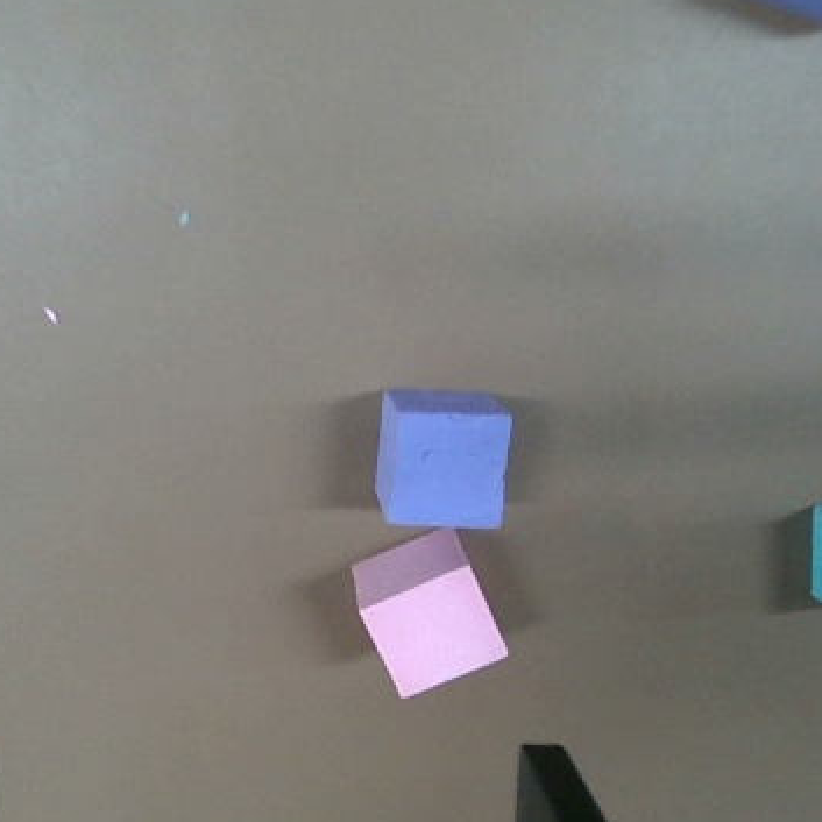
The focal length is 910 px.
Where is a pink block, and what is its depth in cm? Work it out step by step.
Location: (429, 622)
Opposite edges: (398, 548), (453, 676)
Apparent size = √((453 − 398)² + (676 − 548)²) = 139 px
Physical size ≈ 7.7 cm
Distance from the camera = focal length × physical size / apparent size = 910 × 7.7 / 139 = 50.4 cm
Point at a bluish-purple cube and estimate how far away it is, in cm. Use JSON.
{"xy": [445, 438], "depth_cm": 45.2}
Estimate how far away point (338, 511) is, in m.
0.52
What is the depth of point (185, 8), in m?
0.45
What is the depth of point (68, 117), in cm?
45.9
